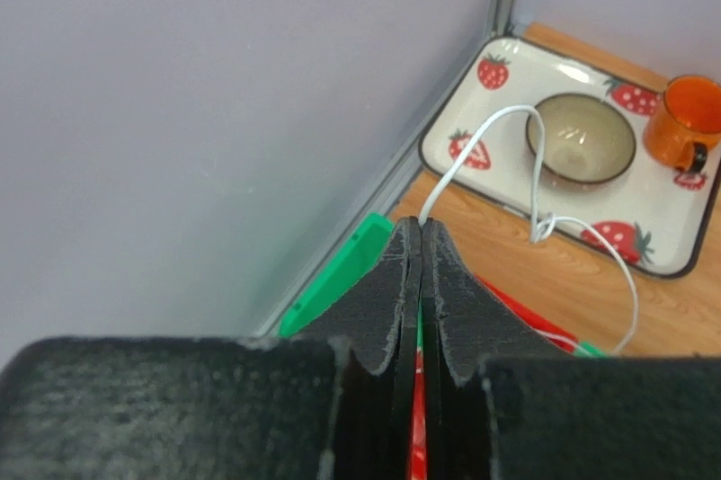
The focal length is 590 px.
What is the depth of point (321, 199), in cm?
65.5
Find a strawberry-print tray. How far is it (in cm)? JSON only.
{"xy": [651, 208], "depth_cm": 70.5}
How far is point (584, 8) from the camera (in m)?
0.81
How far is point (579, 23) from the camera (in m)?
0.84
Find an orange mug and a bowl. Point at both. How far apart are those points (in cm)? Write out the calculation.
Orange mug: at (694, 116), depth ~ 72.5 cm
Bowl: at (591, 138), depth ~ 71.8 cm
Offset across the image ~ 13.5 cm
Depth offset = 72.5 - 71.8 = 0.7 cm
Total distance = sqrt(offset across the image**2 + depth offset**2) = sqrt(13.5**2 + 0.7**2) = 13.5 cm
